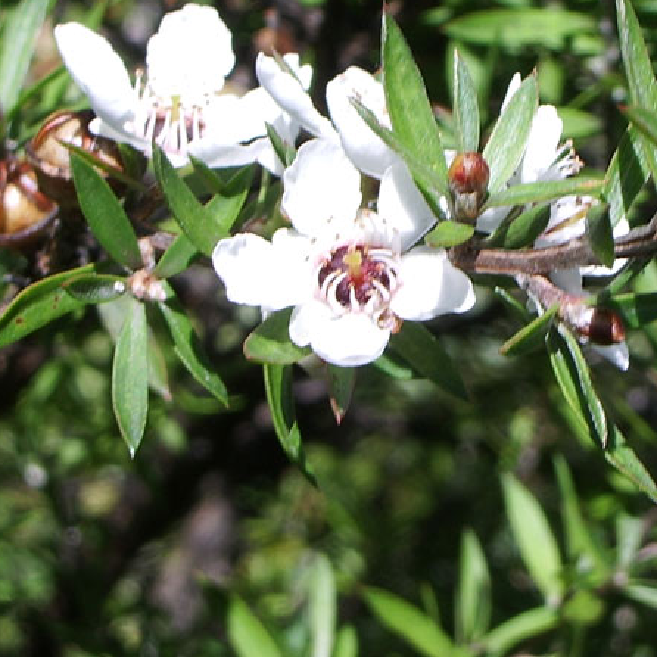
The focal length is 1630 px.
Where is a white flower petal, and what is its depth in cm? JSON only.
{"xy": [355, 123], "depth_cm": 10.1}
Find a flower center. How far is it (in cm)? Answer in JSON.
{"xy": [361, 282], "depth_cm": 10.4}
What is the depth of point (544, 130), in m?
0.105
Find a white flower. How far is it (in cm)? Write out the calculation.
Position in the image: (342, 261)
Edges: (221, 240), (472, 302)
Size in pixels = √((472 - 221)² + (302 - 240)²) = 259 px
Actual size ≈ 1.6 cm
Depth = focal length · actual size / size in pixels = 1630 · 1.6 / 259 = 10.1 cm
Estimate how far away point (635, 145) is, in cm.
10.0
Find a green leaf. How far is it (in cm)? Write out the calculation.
Position in the image: (410, 103)
Edges: (383, 19), (439, 192)
Size in pixels = √((439 - 383)² + (192 - 19)²) = 182 px
Actual size ≈ 1.1 cm
Depth = focal length · actual size / size in pixels = 1630 · 1.1 / 182 = 9.9 cm
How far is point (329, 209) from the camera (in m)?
0.103
